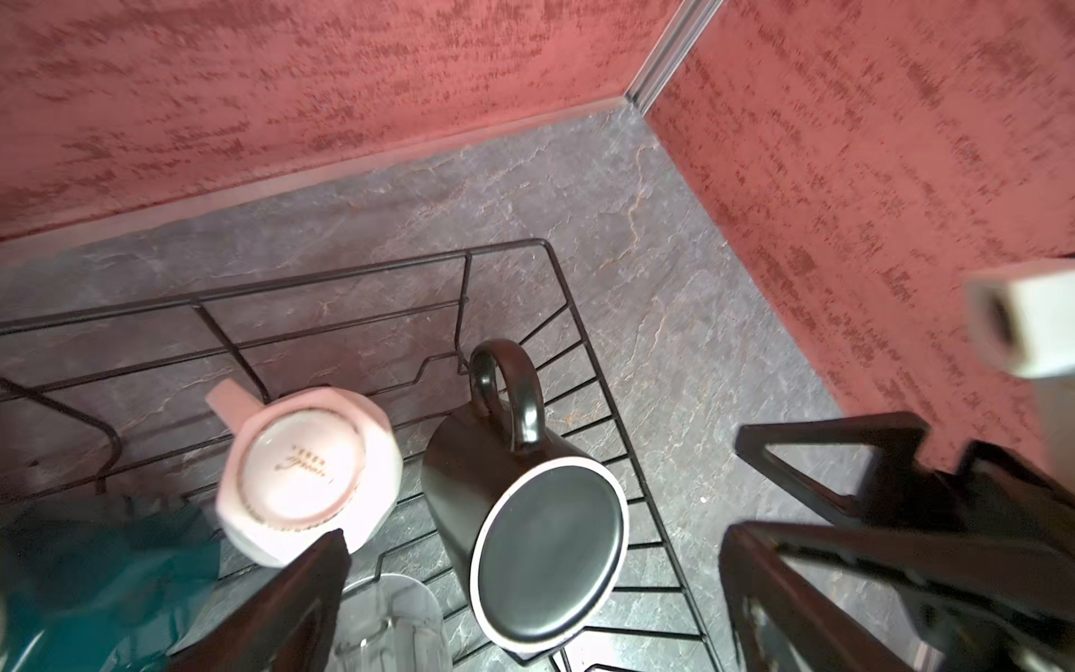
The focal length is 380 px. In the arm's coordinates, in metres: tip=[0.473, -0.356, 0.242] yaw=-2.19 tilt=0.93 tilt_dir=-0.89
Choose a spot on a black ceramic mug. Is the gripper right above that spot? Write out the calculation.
Black ceramic mug: at (528, 505)
Going straight down, the gripper lands at: (473, 537)
Error right in the image ≈ 0.022 m
Error up in the image ≈ 0.011 m
Image right, in the arm's axes = (cos(yaw), sin(yaw)) = (cos(-2.19), sin(-2.19)) = (-0.580, -0.814)
Image up, in the arm's axes = (-sin(yaw), cos(yaw)) = (0.814, -0.580)
Move = error right · image right + error up · image up = 0.022 · (-0.580, -0.814) + 0.011 · (0.814, -0.580) = (-0.004, -0.024) m
New position = tip + move = (0.473, -0.356) + (-0.004, -0.024) = (0.469, -0.380) m
Length of the move = √((-0.004)² + (-0.024)²) = 0.024 m
Lined up (within 0.02 m)? 0.024 ≥ 0.02, so no
